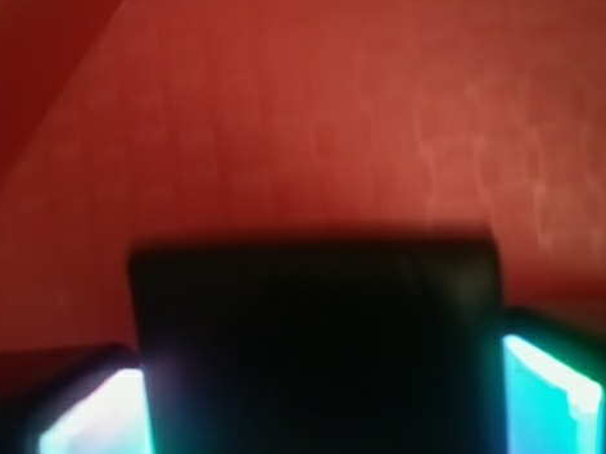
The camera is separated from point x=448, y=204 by 61 mm.
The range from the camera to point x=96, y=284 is 70 mm.
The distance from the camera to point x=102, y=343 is 69 mm.
